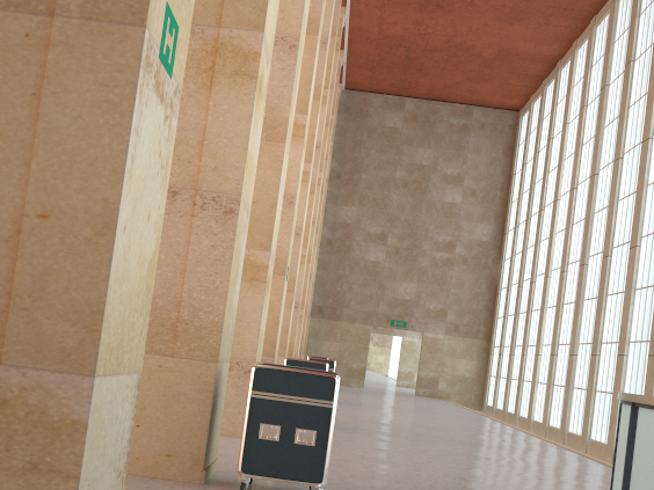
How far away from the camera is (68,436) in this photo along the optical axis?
581cm

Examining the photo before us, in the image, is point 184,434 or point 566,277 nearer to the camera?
point 184,434

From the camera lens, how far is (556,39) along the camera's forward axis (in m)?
47.6

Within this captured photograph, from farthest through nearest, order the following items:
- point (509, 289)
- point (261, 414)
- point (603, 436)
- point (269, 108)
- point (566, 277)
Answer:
point (509, 289) > point (566, 277) > point (603, 436) > point (269, 108) > point (261, 414)

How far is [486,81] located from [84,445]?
5181 cm

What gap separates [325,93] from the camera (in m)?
39.7

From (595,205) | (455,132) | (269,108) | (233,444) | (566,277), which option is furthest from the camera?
(455,132)

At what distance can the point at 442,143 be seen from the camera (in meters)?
60.8

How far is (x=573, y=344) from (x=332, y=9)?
15870 millimetres

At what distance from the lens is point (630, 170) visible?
35.4 metres

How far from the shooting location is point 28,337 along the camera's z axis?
5867 millimetres

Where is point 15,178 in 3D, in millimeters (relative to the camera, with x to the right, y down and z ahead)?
(-1820, -385, 5991)

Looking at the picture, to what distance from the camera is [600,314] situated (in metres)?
36.0

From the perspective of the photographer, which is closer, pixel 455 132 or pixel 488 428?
pixel 488 428

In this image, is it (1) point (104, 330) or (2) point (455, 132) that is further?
(2) point (455, 132)

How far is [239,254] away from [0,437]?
7588 mm

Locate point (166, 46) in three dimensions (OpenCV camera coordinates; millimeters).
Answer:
(-1046, -1289, 6728)

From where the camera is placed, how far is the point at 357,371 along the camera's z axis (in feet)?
195

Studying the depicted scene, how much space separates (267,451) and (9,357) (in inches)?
250

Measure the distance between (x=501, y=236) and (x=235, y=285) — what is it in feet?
158

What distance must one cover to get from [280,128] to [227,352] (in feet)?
23.0

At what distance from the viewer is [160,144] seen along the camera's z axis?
695 cm

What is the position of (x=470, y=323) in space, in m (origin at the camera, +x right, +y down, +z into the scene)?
(8.33, 4.60, 59.68)
